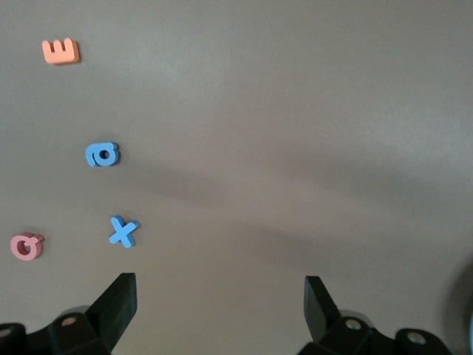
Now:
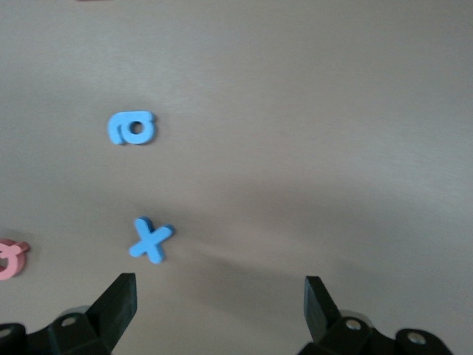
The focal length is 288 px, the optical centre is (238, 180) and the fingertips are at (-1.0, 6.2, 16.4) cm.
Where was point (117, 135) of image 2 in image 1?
[92, 160]
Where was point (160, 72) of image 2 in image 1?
[118, 113]
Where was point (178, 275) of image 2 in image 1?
[145, 255]
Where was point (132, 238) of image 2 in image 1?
[110, 231]
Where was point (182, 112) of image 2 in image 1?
[138, 140]
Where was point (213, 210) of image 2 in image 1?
[165, 209]
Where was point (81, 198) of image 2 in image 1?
[73, 204]
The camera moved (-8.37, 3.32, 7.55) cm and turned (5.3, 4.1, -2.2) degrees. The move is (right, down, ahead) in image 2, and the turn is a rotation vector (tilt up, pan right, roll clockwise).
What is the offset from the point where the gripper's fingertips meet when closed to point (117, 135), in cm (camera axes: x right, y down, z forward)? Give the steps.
In image 1: (92, 160)
Lens distortion: small
With the camera's turn undone = (92, 160) rotated by (-5.3, -4.1, 2.2) degrees = (66, 180)
Disparity in x = 66 - 117 = -51 px
Pixels from centre = 66 - 238 = -172 px
Depth = (focal length * move right - pixels from centre * move ahead) / disparity = (288 * (-8.37) - (-172) * 7.55) / (-51) = (-2410.56 - (-1298.6)) / (-51) = -1111.96 / (-51) = 21.8 cm
Right of the camera = (x - centre x) * depth / focal length = (117 - 238) * 21.8 / 288 = -9.2 cm
Down from the camera = (y - centre y) * depth / focal length = (135 - 180) * 21.8 / 288 = -3.4 cm
Offset = (right, down, depth) - fingertips = (-9.2, -3.4, 21.8) - (-1.0, 6.2, 16.4) = (-8.2, -9.6, 5.4) cm
Between the fingers? no
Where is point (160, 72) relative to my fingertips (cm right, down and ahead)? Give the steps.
In image 1: (118, 113)
Lens distortion: small
With the camera's turn undone = (118, 113) rotated by (-5.3, -4.1, 2.2) degrees = (98, 134)
Disparity in x = 98 - 160 = -62 px
Pixels from centre = 98 - 238 = -140 px
Depth = (focal length * move right - pixels from centre * move ahead) / disparity = (288 * (-8.37) - (-140) * 7.55) / (-62) = (-2410.56 - (-1057)) / (-62) = -1353.56 / (-62) = 21.8 cm
Right of the camera = (x - centre x) * depth / focal length = (160 - 238) * 21.8 / 288 = -5.9 cm
Down from the camera = (y - centre y) * depth / focal length = (72 - 180) * 21.8 / 288 = -8.2 cm
Offset = (right, down, depth) - fingertips = (-5.9, -8.2, 21.8) - (-1.0, 6.2, 16.4) = (-4.9, -14.4, 5.4) cm
Between the fingers? no
